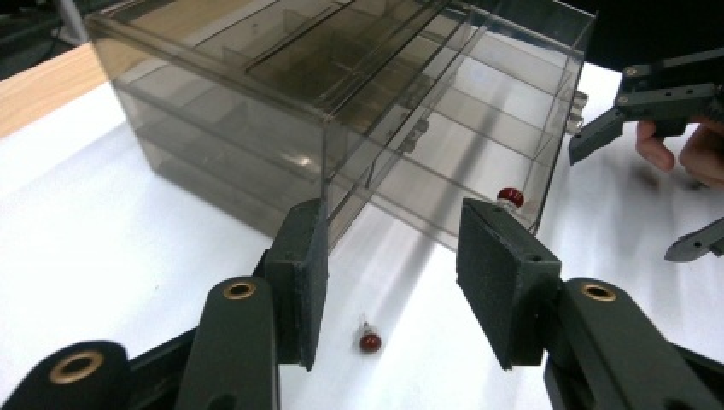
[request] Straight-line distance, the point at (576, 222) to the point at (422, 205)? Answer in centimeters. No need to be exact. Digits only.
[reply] 17
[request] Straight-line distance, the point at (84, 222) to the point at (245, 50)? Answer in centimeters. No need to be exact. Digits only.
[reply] 16
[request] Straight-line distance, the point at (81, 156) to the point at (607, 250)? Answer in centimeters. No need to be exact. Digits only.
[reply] 36
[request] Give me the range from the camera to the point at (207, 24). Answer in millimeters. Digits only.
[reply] 231
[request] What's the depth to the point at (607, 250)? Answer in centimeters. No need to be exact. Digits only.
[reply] 25
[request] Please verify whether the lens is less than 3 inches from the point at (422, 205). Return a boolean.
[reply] False
